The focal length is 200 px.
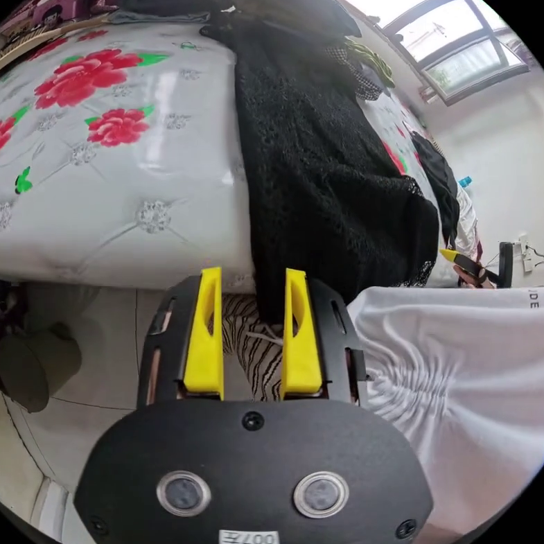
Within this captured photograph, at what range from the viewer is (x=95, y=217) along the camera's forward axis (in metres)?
0.128

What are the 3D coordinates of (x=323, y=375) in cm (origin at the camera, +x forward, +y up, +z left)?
(6.6, -3.9, -2.0)

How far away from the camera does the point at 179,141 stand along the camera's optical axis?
0.591 ft

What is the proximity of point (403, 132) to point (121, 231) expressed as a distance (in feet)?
3.985

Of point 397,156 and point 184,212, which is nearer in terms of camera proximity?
point 184,212

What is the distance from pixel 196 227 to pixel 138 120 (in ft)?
0.545

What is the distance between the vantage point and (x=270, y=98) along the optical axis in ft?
0.853

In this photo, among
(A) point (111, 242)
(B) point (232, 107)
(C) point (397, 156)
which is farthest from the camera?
(C) point (397, 156)

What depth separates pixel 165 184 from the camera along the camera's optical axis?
0.165m

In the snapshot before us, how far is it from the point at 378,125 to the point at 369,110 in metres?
0.083

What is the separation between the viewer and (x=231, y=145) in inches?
8.39

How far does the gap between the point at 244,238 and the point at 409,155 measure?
0.900 m

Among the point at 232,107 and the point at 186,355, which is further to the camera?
the point at 232,107

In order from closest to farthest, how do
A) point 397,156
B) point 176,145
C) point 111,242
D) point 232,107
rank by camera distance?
point 111,242 → point 176,145 → point 232,107 → point 397,156

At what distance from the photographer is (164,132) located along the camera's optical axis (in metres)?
0.173

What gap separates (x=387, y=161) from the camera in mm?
415

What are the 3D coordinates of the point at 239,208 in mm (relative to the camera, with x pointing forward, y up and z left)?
(202, 68, 34)

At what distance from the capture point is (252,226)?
0.205 meters

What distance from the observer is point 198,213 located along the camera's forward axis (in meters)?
0.179

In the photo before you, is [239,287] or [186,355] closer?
[186,355]

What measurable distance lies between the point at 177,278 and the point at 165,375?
14.6 centimetres

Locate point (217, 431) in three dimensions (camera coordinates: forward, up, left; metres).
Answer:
(0.043, -0.045, 0.014)

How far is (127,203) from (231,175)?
116 millimetres
